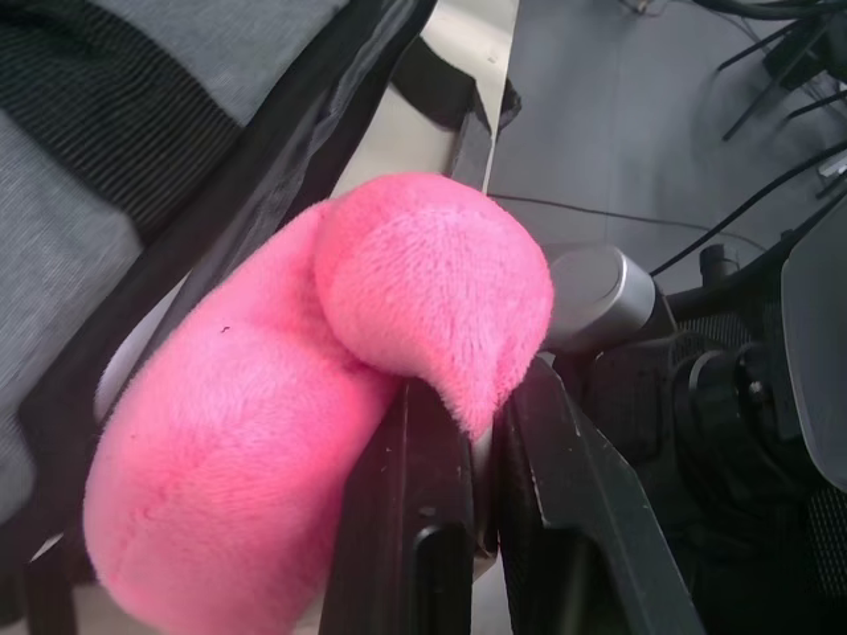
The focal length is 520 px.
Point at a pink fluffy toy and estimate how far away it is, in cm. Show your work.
Location: (233, 442)
Endpoints: (116, 598), (500, 209)
Size in the image = sqrt((500 - 116)^2 + (598 - 209)^2) = 547 px
Actual size: about 7.9 cm
Depth = focal length * actual size / size in the image = 520 * 7.9 / 547 = 7.5 cm
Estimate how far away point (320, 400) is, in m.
0.075
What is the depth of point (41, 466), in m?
0.103
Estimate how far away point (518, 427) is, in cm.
6.7
